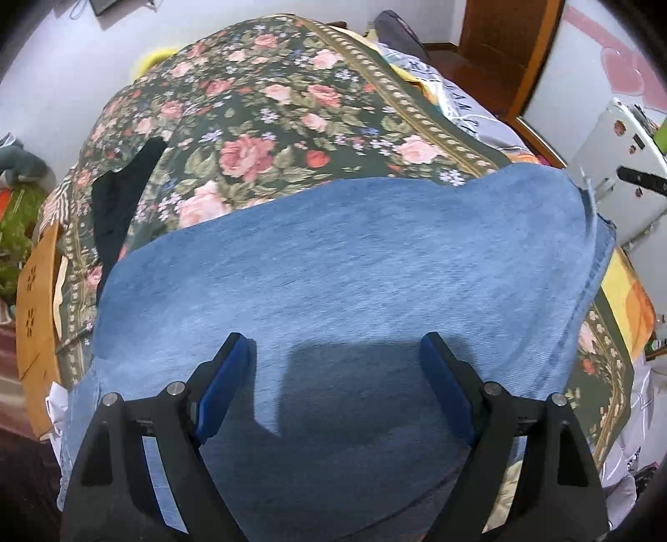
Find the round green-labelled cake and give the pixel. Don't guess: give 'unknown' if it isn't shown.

unknown

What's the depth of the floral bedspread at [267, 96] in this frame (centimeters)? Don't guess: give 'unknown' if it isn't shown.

27.5 cm

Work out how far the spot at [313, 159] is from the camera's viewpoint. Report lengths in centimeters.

26.6 cm

